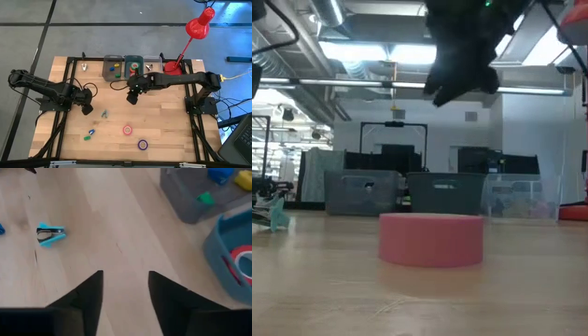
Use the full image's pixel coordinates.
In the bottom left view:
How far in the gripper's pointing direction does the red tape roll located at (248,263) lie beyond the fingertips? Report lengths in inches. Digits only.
5.1

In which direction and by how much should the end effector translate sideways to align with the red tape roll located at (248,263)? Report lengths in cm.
right by 21.0

